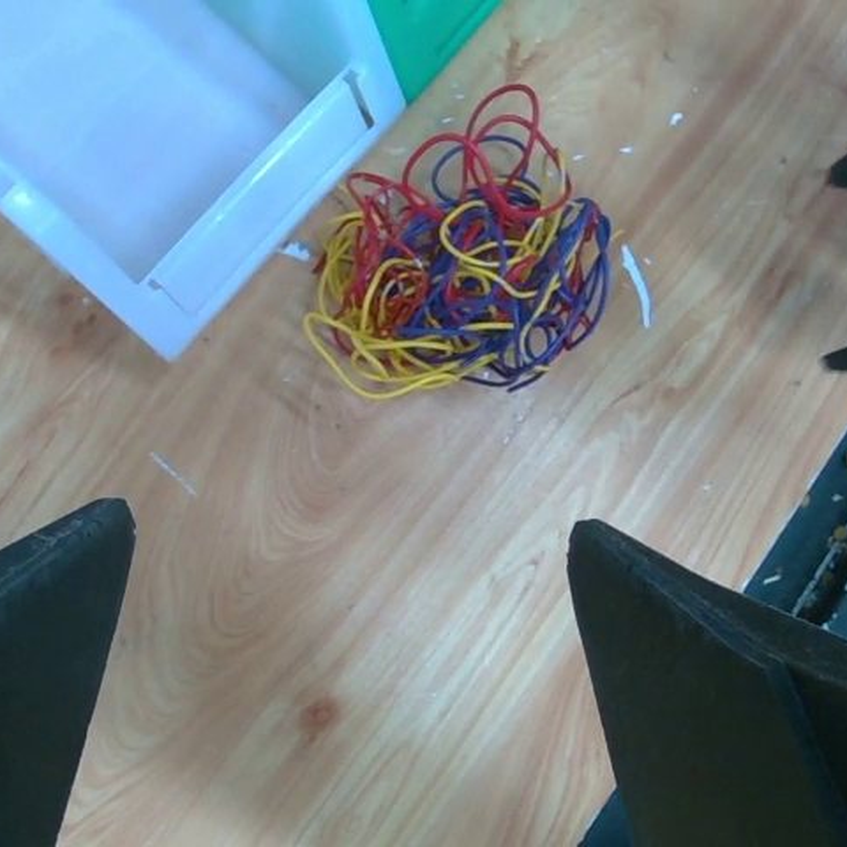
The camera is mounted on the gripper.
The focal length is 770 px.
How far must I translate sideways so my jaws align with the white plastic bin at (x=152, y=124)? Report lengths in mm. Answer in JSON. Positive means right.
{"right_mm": -75}

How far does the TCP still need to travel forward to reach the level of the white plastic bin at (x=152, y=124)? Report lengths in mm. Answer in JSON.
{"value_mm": 180}

